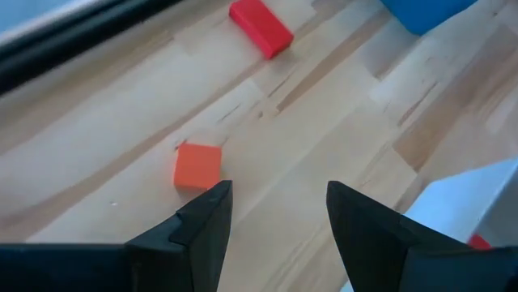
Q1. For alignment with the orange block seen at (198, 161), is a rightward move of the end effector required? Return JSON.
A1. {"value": false}

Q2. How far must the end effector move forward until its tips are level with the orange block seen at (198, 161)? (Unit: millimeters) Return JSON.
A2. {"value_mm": 71}

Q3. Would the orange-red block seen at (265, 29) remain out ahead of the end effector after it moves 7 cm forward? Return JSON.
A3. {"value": true}

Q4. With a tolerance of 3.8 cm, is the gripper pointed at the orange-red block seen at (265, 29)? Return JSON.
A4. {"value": false}

